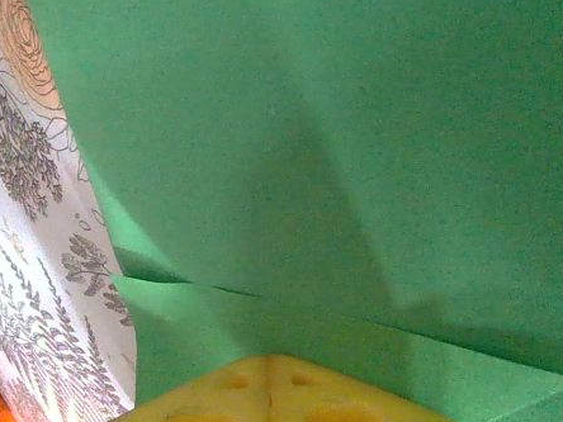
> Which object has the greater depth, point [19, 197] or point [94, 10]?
point [19, 197]
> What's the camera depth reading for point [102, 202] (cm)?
11.2
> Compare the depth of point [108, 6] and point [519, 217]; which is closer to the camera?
point [519, 217]
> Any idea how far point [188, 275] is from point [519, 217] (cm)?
6.7
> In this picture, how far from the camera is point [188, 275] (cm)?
10.1
